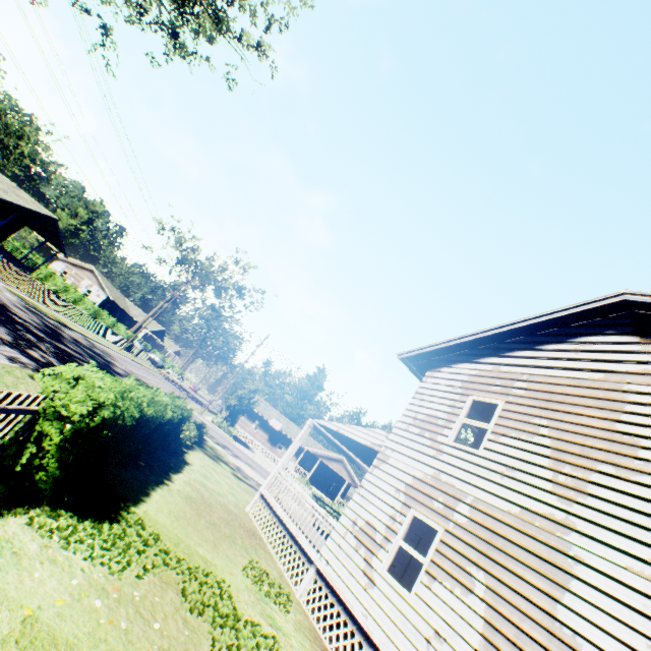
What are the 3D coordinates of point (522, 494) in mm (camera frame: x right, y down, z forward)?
(4075, 3506, 6738)

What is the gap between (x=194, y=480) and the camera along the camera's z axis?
38.8 ft

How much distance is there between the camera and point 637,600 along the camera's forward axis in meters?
4.75

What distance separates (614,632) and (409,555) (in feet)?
22.5

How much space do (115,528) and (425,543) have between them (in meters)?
9.55

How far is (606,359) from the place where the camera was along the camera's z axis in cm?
749

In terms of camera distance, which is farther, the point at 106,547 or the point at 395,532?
the point at 395,532

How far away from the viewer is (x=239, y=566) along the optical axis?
313 inches

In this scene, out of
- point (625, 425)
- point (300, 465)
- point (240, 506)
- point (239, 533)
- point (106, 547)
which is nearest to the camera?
point (106, 547)

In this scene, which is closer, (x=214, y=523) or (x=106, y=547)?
(x=106, y=547)

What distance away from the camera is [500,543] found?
6395mm

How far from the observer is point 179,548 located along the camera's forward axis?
6.65 metres

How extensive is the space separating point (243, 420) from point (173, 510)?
44137 millimetres

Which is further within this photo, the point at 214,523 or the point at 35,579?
the point at 214,523

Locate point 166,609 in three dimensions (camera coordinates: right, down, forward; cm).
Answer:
(-234, 418, 479)

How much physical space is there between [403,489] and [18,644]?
25.4ft

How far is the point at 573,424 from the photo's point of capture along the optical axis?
23.0 feet

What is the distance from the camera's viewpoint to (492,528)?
6676mm

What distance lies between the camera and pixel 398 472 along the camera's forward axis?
9.30 meters

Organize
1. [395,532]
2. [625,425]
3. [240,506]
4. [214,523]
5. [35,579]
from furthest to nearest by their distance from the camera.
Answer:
[240,506] > [214,523] > [395,532] > [625,425] > [35,579]

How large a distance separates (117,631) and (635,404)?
9.27 meters

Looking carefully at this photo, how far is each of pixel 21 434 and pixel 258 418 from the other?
157 feet

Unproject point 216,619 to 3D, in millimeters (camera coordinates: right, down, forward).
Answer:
(-1778, 4788, 5293)
